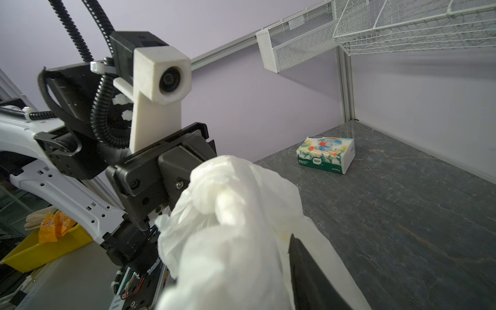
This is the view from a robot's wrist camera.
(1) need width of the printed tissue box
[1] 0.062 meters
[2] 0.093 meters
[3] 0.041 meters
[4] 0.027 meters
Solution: 2
